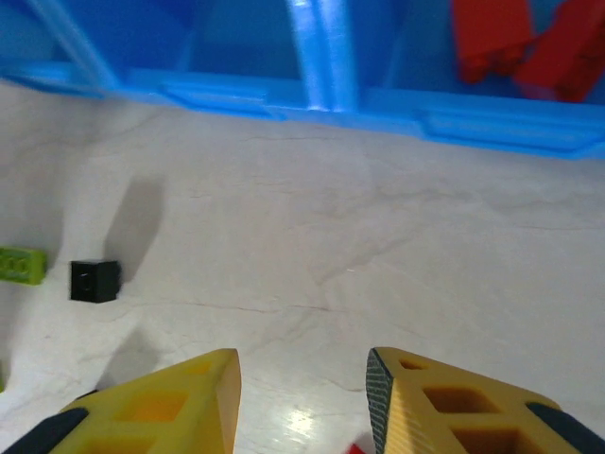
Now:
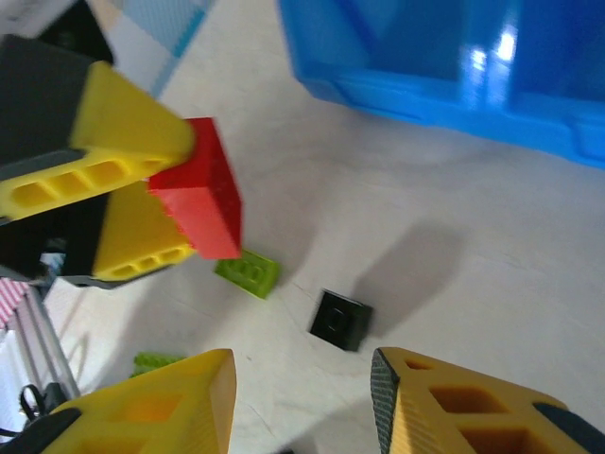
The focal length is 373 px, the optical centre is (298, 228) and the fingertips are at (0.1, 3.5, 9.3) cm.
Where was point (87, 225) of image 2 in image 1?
out of view
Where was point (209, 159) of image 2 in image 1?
out of view
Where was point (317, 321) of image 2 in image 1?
[73, 288]
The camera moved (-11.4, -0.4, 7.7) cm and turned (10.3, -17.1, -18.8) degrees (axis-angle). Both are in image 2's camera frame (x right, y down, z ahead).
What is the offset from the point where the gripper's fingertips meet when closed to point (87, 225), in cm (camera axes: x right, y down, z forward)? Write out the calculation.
In image 1: out of view, so can't triangulate
Estimated depth ≈ 18.7 cm
Right of the camera = (x - centre x) * depth / focal length = (87 - 298) * 18.7 / 373 = -10.6 cm
Down from the camera = (y - centre y) * depth / focal length = (225 - 228) * 18.7 / 373 = -0.2 cm
From the fingertips = (right, down, depth) - fingertips = (-10.6, -0.2, 18.7) - (0.1, 3.5, 9.3) = (-10.7, -3.7, 9.4) cm
Is that point where the fingertips would close? no
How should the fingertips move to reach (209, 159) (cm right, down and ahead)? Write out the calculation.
In image 1: out of view, so can't triangulate
Estimated depth ≈ 13.5 cm
Right of the camera = (x - centre x) * depth / focal length = (209 - 298) * 13.5 / 373 = -3.2 cm
Down from the camera = (y - centre y) * depth / focal length = (159 - 228) * 13.5 / 373 = -2.5 cm
From the fingertips = (right, down, depth) - fingertips = (-3.2, -2.5, 13.5) - (0.1, 3.5, 9.3) = (-3.3, -6.0, 4.2) cm
Is that point where the fingertips would close? no
